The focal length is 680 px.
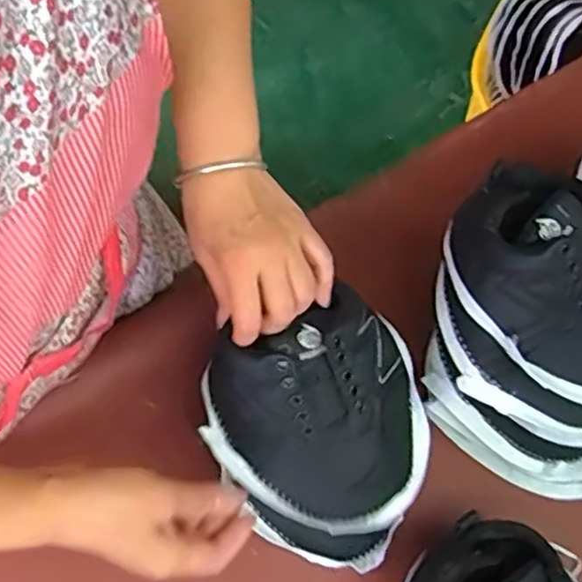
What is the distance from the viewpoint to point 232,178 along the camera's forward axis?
0.478 m

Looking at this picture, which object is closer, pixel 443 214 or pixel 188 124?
pixel 188 124

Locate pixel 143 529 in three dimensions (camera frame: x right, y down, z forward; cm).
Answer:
(-9.5, 15.4, 43.2)

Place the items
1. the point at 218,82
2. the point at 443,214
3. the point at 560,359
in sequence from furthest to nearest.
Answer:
1. the point at 443,214
2. the point at 560,359
3. the point at 218,82

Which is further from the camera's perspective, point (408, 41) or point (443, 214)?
point (408, 41)

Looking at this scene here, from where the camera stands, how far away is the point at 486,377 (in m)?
0.541

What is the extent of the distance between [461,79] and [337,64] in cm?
29.7

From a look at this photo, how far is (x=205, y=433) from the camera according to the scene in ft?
1.729

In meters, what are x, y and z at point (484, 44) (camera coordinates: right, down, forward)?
(0.367, -0.468, 1.330)

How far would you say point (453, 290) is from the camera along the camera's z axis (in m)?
0.542

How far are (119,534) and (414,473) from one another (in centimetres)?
24.1

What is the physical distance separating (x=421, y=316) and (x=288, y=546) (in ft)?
0.958

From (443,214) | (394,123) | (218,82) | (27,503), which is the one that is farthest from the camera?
(394,123)

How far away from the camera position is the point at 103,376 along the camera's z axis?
2.146 ft

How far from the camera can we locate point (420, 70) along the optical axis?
1.631 meters

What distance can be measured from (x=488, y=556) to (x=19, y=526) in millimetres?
332

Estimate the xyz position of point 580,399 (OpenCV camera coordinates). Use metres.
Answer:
(0.221, 0.083, 0.530)

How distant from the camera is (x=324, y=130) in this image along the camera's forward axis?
5.266 feet

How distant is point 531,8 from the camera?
1.287 meters

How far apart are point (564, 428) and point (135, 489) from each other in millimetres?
340

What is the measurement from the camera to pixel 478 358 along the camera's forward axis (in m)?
0.539

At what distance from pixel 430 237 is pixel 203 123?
0.339 metres

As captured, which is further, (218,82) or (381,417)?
(381,417)
